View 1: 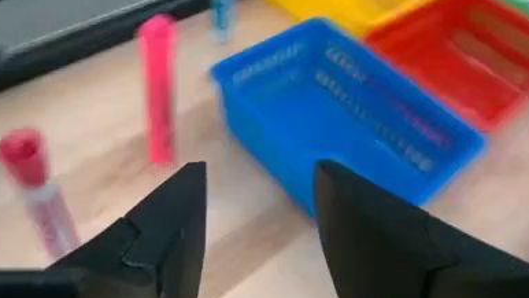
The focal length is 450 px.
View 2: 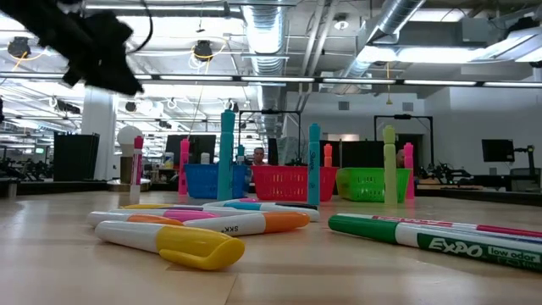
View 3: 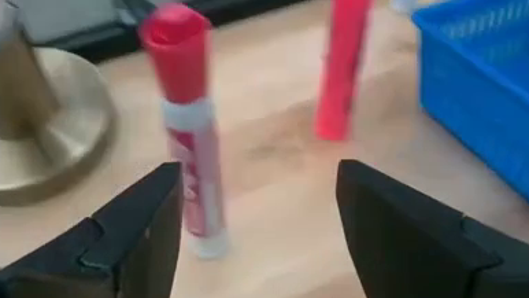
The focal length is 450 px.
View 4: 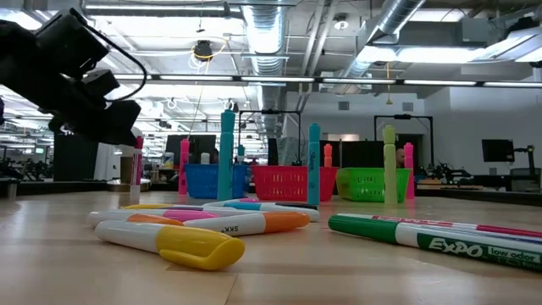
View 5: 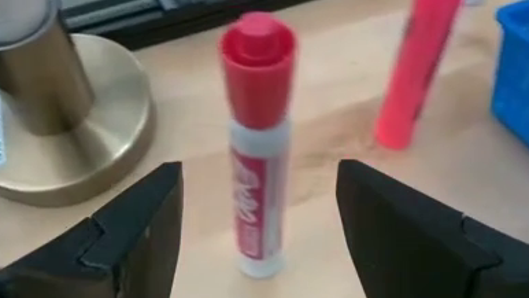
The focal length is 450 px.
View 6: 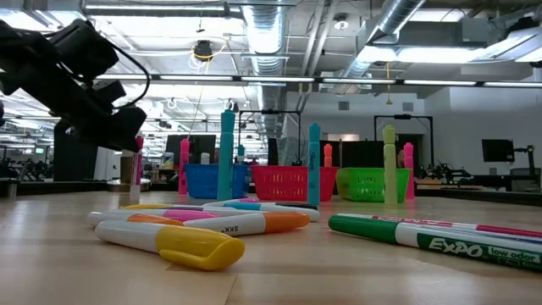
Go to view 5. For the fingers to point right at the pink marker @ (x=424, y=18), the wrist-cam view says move up.
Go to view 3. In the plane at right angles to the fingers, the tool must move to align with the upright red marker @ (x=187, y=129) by 2.2 cm left and 0.1 cm up.
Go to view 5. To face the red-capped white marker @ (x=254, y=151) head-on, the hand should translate 0.2 cm left and 0.4 cm up.
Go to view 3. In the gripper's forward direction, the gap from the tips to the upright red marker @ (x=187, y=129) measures 3.2 cm.
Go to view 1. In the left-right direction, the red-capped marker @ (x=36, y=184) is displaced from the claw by 9.1 cm left.
